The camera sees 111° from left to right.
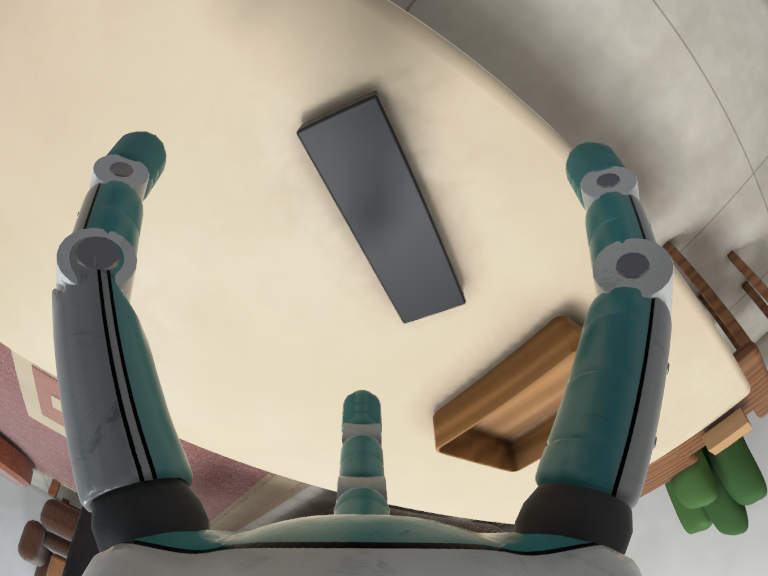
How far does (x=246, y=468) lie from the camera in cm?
167.9

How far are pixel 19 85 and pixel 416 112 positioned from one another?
0.29 meters

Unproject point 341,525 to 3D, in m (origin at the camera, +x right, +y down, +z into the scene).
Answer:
(-0.004, 0.022, 0.032)

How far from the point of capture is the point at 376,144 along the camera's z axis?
21.0 cm

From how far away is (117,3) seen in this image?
6.18 inches

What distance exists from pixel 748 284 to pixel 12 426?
4027mm

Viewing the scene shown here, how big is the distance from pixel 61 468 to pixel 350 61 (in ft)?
11.11

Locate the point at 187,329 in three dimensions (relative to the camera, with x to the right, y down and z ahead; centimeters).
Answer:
(-17.6, 3.7, 32.5)

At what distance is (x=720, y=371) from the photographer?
1.283ft

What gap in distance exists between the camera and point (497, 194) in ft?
0.81

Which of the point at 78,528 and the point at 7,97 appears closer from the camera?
the point at 7,97

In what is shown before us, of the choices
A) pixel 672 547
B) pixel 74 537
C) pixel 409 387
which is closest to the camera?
pixel 409 387

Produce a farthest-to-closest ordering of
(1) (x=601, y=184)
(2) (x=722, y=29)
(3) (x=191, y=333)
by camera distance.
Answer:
(2) (x=722, y=29)
(3) (x=191, y=333)
(1) (x=601, y=184)

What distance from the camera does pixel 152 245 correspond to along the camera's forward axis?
26.9 centimetres

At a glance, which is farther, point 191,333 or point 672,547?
point 672,547

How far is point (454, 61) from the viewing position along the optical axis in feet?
0.64

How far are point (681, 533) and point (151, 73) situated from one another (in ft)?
7.11

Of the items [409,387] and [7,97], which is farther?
[409,387]

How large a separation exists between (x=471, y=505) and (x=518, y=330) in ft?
1.41

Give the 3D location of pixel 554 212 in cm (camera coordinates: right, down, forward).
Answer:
(11.9, -5.3, 25.5)

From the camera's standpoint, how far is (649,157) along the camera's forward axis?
2.569 ft

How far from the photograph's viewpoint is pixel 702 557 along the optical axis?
3.356ft

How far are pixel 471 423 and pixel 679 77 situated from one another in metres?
0.92
